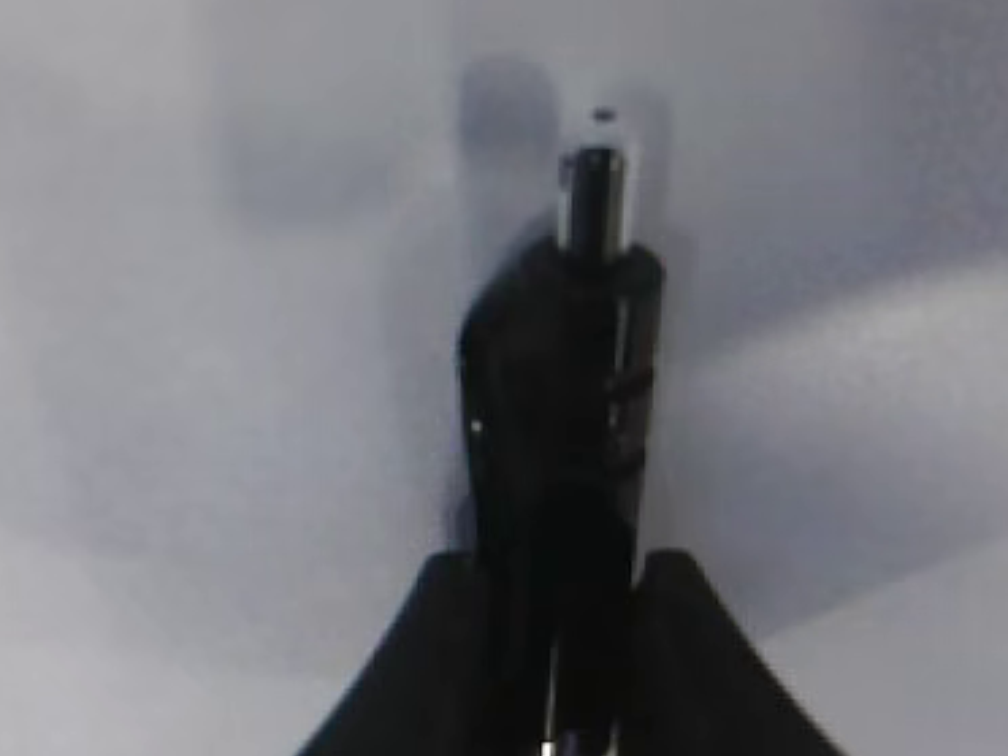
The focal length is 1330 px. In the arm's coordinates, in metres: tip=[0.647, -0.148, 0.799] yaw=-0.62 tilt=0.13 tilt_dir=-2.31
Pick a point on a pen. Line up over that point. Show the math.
Pen: at (567, 529)
Spot straight below the gripper: (550, 593)
Error right in the picture ≈ 0.002 m
Error up in the picture ≈ 0.013 m
Picture right, in the arm's axes = (cos(yaw), sin(yaw)) = (cos(-0.62), sin(-0.62)) = (0.814, -0.581)
Picture up, in the arm's axes = (-sin(yaw), cos(yaw)) = (0.581, 0.814)
Move = error right · picture right + error up · picture up = 0.002 · (0.814, -0.581) + 0.013 · (0.581, 0.814) = (0.009, 0.009) m
New position = tip + move = (0.647, -0.148) + (0.009, 0.009) = (0.656, -0.139) m
Length of the move = √(0.009² + 0.009²) = 0.013 m
Lined up already (within 0.02 m)? 0.013 < 0.02, so yes
